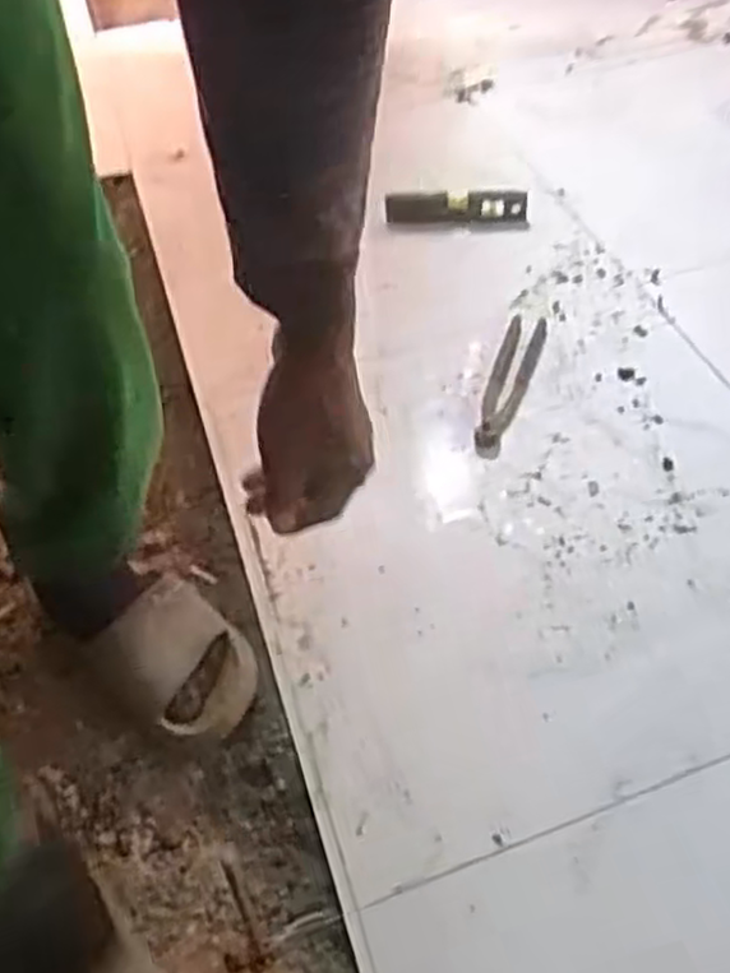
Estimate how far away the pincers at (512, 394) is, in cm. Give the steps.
Endpoints: (539, 318), (484, 459)
Physical size ≈ 18.3 cm
Size in the image = √((539 − 484)² + (459 − 318)²) = 151 px
Focal length ≈ 910 px
Depth = focal length × physical size / size in the image = 910 × 18.3 / 151 = 110.3 cm
